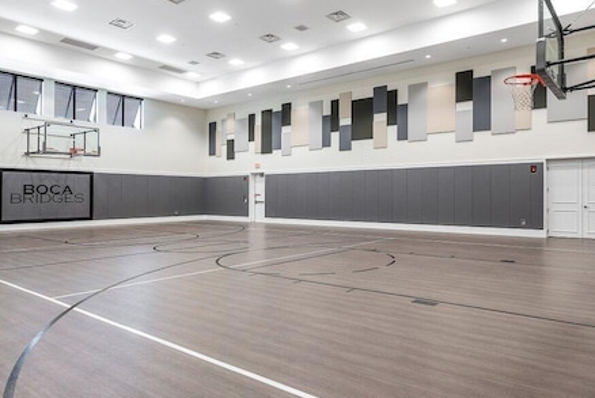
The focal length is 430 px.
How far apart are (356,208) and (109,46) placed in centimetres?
1007

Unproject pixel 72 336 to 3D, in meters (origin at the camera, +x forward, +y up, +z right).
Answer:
(3.81, -1.15, -1.88)

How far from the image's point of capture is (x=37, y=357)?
3321 millimetres

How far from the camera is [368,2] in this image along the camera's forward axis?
35.4 ft

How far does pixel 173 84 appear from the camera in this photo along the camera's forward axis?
18.0 m

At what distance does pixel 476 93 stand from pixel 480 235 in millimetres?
4367

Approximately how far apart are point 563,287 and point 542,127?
7793 millimetres

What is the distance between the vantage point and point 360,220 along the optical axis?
15.7 metres

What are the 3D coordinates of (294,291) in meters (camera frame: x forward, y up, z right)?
(5.32, -1.13, -0.02)

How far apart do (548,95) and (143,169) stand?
617 inches

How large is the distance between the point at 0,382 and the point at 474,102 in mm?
12920

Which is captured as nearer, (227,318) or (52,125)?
(227,318)

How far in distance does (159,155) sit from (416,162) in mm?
11506

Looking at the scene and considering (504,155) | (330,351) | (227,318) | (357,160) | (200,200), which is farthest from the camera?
(200,200)

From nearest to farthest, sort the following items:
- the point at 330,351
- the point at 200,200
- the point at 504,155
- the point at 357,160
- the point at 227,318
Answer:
the point at 330,351
the point at 227,318
the point at 504,155
the point at 357,160
the point at 200,200

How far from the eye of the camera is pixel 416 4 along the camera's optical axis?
426 inches

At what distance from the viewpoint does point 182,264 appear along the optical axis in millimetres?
7622

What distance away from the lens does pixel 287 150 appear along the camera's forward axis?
17945 mm

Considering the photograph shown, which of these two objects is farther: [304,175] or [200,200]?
[200,200]

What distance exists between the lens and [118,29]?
13.1m

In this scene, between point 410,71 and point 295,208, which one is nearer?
point 410,71

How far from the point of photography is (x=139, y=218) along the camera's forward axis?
18718 mm

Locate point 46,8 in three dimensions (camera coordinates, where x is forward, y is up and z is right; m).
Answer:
(11.77, 5.07, -6.60)
